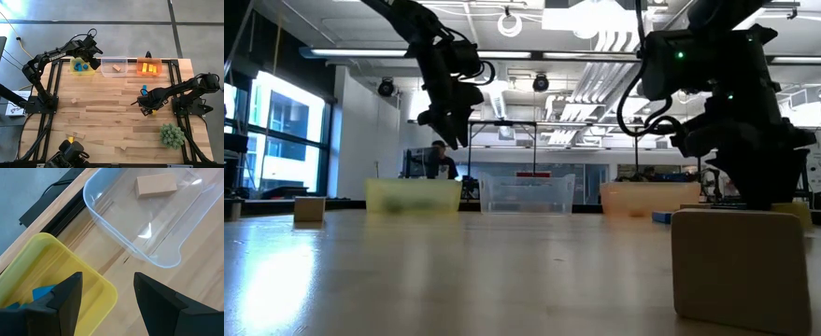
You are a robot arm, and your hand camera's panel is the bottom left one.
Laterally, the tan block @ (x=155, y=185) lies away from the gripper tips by 8 centimeters right.
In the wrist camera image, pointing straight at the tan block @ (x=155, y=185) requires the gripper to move up.
